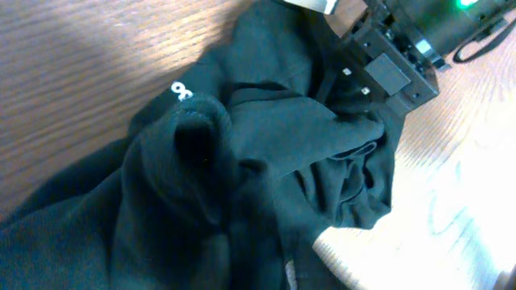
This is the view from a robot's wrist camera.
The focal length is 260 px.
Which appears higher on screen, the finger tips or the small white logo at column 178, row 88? the small white logo at column 178, row 88
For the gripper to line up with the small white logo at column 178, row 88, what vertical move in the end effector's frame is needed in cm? up 2.5
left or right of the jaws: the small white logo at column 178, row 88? left
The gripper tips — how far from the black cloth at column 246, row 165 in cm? 7.9
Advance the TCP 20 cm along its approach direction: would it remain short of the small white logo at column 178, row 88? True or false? false
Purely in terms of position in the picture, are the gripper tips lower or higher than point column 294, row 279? higher
